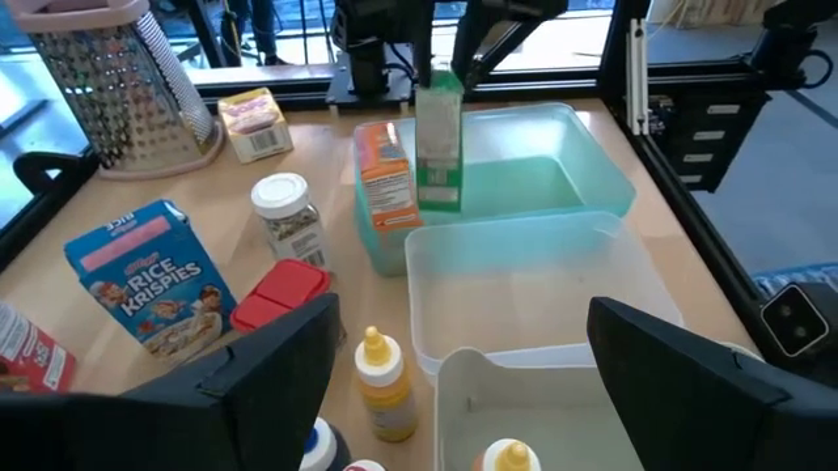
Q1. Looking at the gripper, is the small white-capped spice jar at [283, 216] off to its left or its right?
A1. Left, as far as I can tell.

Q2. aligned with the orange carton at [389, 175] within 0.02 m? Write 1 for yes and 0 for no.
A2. 0

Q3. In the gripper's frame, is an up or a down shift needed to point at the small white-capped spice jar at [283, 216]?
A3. In the end effector's frame, the vertical direction toward the small white-capped spice jar at [283, 216] is down.

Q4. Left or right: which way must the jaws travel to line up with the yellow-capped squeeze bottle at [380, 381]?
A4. It's left for the yellow-capped squeeze bottle at [380, 381].

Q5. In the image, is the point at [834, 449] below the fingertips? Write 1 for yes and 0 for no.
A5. 1.

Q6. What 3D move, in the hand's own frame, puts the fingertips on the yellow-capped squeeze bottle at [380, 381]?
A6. The gripper should go 3.5 cm left, 10.5 cm down and 10.6 cm forward.

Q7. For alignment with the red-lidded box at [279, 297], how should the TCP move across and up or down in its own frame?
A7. The sideways and vertical offset from the gripper's axis to the red-lidded box at [279, 297] is 11.2 cm left and 8.5 cm down.

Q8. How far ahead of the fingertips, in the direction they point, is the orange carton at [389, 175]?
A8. Roughly 23.7 cm.

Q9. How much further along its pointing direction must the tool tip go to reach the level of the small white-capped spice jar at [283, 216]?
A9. Close to 23.0 cm.

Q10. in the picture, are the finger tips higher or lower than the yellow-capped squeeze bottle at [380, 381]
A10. In the picture, the finger tips appear higher than the yellow-capped squeeze bottle at [380, 381].

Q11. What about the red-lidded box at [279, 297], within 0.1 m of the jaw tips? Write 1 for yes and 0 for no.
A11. 0

